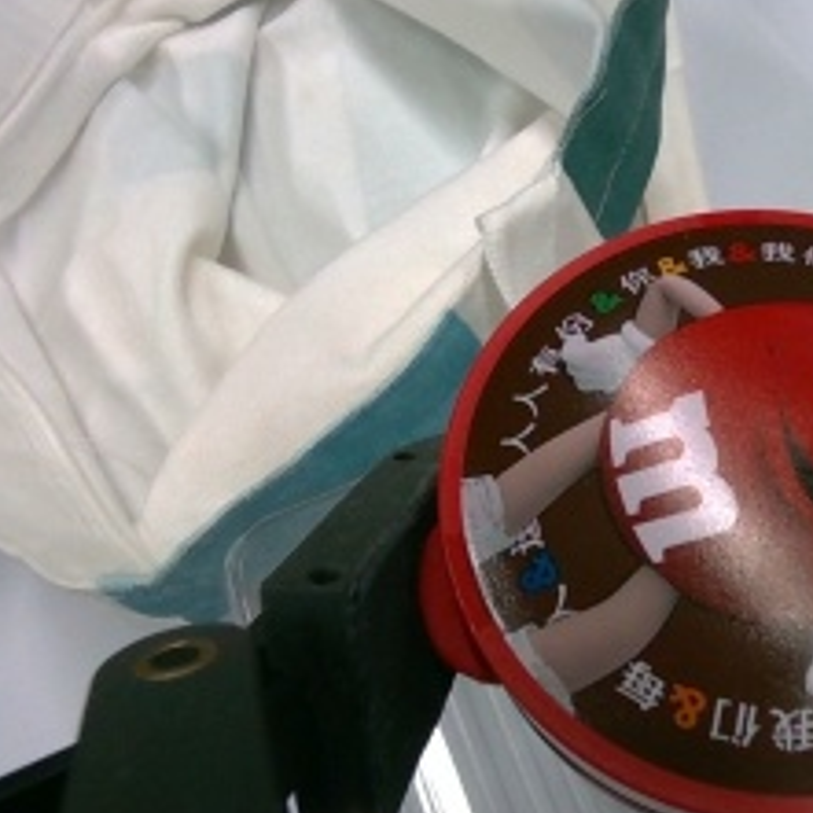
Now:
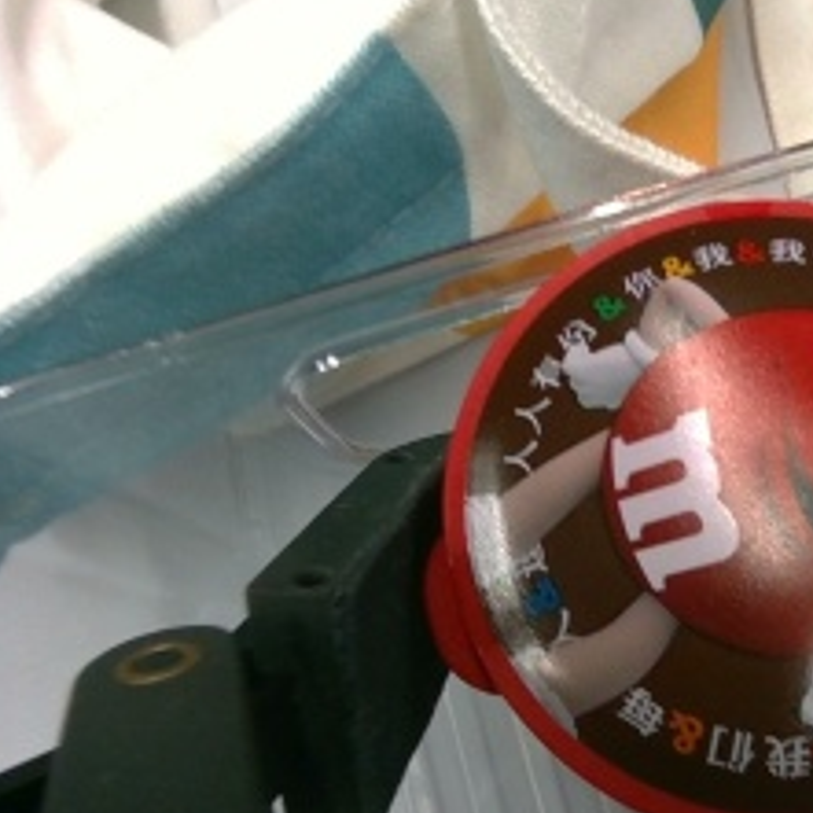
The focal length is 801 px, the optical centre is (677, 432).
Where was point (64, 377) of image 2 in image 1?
[304, 503]
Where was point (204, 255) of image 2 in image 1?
[364, 432]
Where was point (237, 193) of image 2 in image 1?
[382, 399]
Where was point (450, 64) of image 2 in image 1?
[482, 316]
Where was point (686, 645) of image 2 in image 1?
moved
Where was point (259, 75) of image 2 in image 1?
[352, 313]
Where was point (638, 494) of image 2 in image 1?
moved
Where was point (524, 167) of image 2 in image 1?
hidden
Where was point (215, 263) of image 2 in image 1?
[368, 435]
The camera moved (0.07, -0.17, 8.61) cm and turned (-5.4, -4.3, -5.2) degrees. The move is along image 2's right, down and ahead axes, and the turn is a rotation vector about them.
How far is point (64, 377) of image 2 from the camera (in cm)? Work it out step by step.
In image 1: (304, 503)
Lens distortion: small
Corrected for the turn = (304, 503) rotated by (5.4, 4.3, 5.2) degrees = (374, 396)
Shift in x = 374 - 64 = 310 px
Pixels from centre = 374 - 677 = -303 px
Depth = (focal length * move right - pixels from centre * move ahead) / shift = (801 * 0.07 - (-303) * 8.61) / 310 = (56.07 - (-2608.83)) / 310 = 2664.9 / 310 = 8.6 cm
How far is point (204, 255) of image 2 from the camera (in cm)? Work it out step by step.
In image 1: (364, 432)
Lens distortion: small
Corrected for the turn = (364, 432) rotated by (5.4, 4.3, 5.2) degrees = (434, 332)
Shift in x = 434 - 204 = 230 px
Pixels from centre = 434 - 677 = -243 px
Depth = (focal length * move right - pixels from centre * move ahead) / shift = (801 * 0.07 - (-243) * 8.61) / 230 = (56.07 - (-2092.23)) / 230 = 2148.3 / 230 = 9.3 cm
